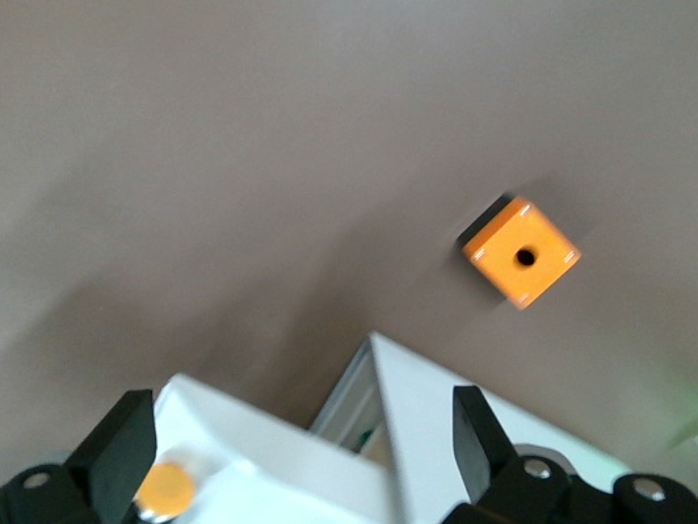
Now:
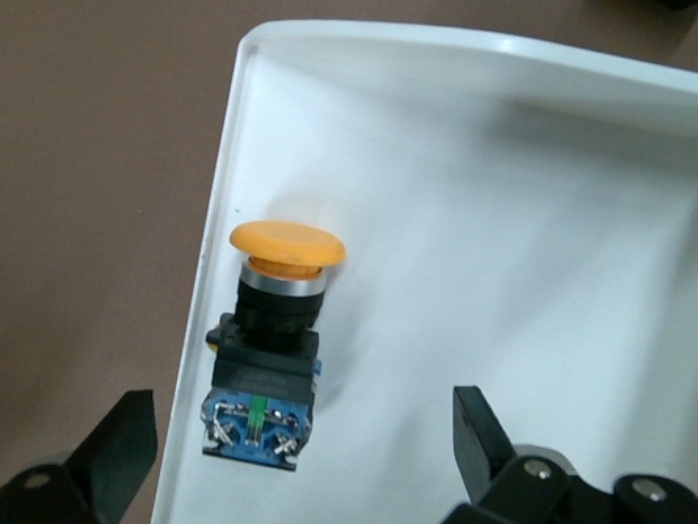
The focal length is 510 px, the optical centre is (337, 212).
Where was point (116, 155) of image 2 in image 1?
[92, 273]
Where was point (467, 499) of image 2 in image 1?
on the gripper
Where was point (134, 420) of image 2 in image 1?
on the gripper
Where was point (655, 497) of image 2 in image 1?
on the gripper
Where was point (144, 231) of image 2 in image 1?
[102, 329]
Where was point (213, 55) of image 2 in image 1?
[179, 225]
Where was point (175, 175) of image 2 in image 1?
[132, 297]
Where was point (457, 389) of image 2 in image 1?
on the gripper
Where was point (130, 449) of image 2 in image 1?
on the gripper
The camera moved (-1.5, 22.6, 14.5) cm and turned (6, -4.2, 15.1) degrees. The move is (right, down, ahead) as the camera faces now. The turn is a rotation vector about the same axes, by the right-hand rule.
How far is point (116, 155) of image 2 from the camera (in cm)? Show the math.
Match in image 1: (92, 273)
Lens distortion: small
Corrected for the turn = (92, 273) rotated by (-6, 4.2, -15.1) degrees = (162, 382)
Disparity in y = 382 - 155 = 227 px
Pixels from centre = 382 - 212 = 170 px
Depth = (focal length * move down - pixels from centre * move ahead) / disparity = (510 * 22.6 - 170 * 14.5) / 227 = (11526 - 2465) / 227 = 9061 / 227 = 39.9 cm
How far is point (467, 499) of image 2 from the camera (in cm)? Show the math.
Match in image 1: it moves with the camera, so can't triangulate
Depth by eye ~ 20.0 cm
